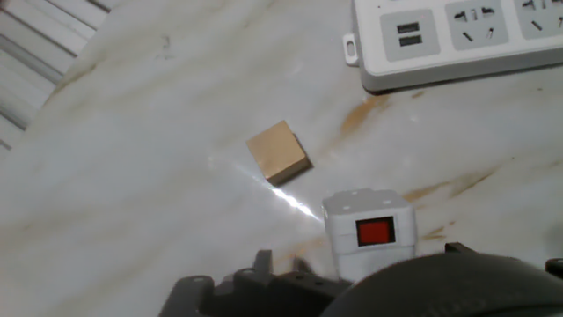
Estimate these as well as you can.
Vertical direction of the small tan wooden cube at [276, 150] from the socket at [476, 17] in the frame: down
In the frame, the socket relative to the small tan wooden cube at [276, 150] is on the right.
